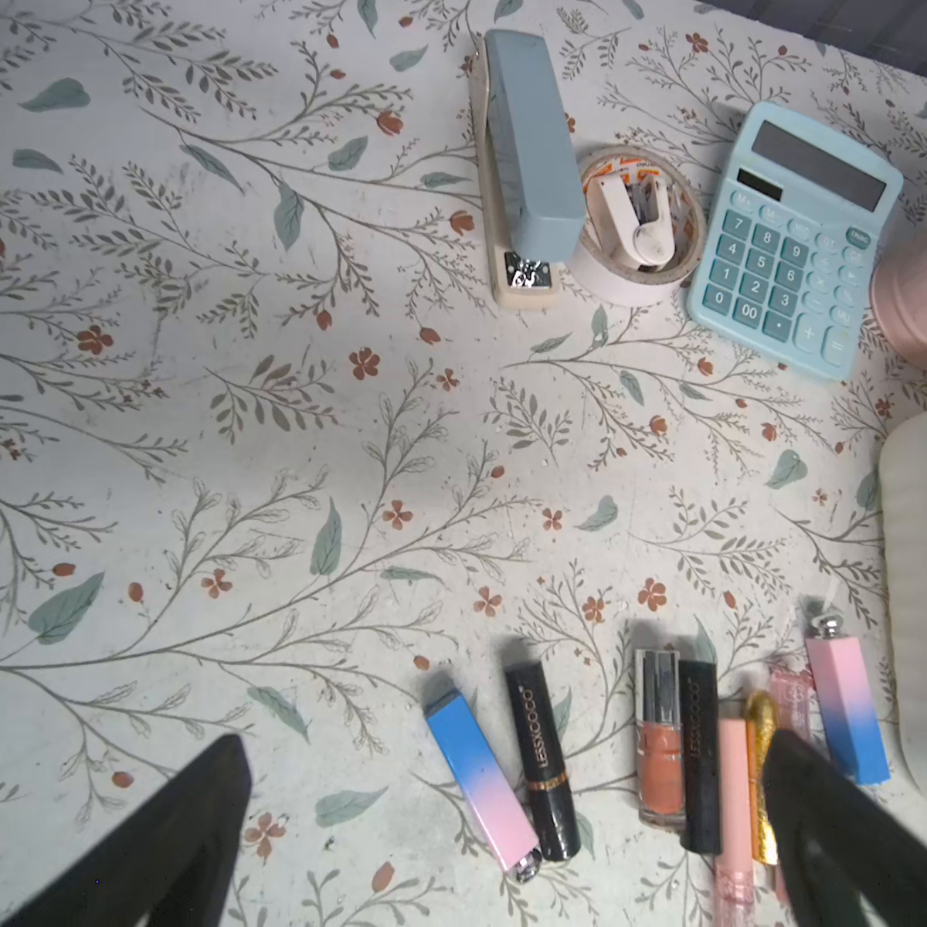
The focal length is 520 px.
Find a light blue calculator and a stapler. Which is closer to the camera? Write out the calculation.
Light blue calculator: pixel (808, 191), depth ≈ 34.6 cm
Stapler: pixel (520, 123), depth ≈ 26.6 cm
Compare the depths: 26.6 < 34.6
Closer: stapler
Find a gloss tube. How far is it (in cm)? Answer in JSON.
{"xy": [551, 799], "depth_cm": 23.4}
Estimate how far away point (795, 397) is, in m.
0.338
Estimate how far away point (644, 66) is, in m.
0.377
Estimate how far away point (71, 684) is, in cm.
21.9
